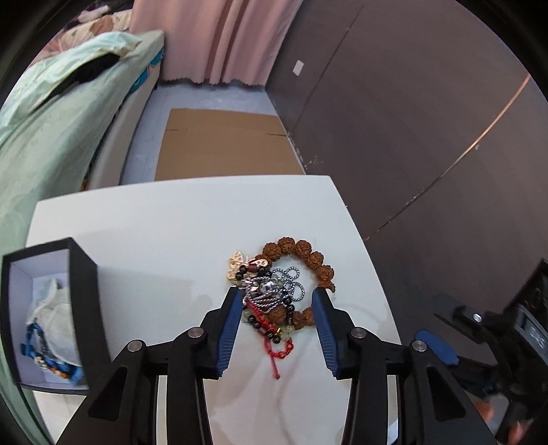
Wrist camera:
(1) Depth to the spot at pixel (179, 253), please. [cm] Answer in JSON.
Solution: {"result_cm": 18.4}
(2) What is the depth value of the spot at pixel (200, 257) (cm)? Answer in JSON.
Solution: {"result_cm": 19.0}
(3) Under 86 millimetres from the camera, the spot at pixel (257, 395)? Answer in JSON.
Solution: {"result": false}
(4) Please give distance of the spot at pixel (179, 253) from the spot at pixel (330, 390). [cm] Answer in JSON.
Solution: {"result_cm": 19.9}
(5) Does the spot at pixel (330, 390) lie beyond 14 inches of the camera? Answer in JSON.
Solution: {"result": false}
